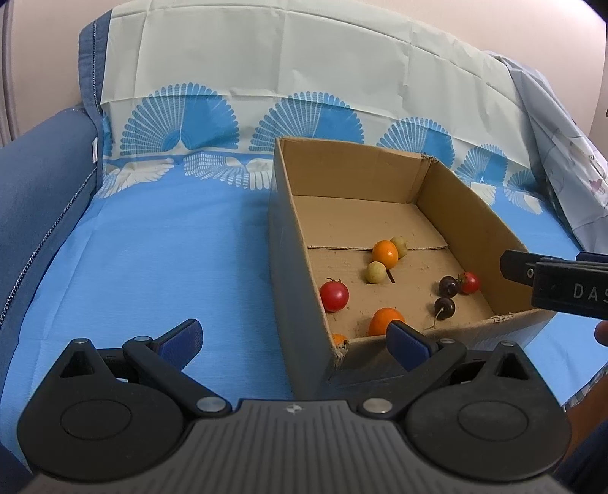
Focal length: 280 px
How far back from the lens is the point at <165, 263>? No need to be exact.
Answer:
Roughly 14 inches
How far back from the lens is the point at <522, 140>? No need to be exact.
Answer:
Roughly 28 inches
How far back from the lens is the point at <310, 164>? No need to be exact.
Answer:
Roughly 17 inches
